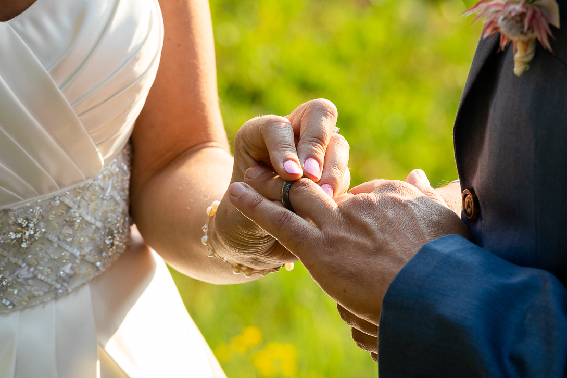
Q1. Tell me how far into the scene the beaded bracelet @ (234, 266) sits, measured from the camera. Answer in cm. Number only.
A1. 66.1

